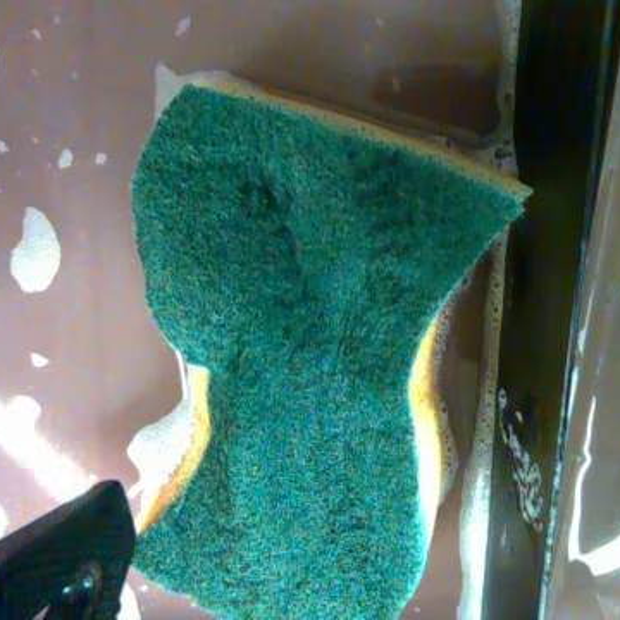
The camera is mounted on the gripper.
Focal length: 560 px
**In the wrist-mounted camera's picture, how far above or below the tool's aim does the sponge located at [316, 347] appear? Measure in centimeters. Answer in a sentence.**
On the wrist cam picture, the sponge located at [316, 347] is away from where the fingers aim, vertically, by 1.9 cm up.

**how far forward must the claw go to be level with the sponge located at [316, 347]
Measure in centimeters. Answer in a sentence.**
Only counting the approach direction, the sponge located at [316, 347] is forward of the fingertip plane by 2.2 cm.

**Quick one: lateral offset from the jaws to the sponge located at [316, 347]? Measure in centimeters. Answer in a sentence.**
Lining my fingers up with the sponge located at [316, 347] takes a sideways move of 1.4 cm to the left.

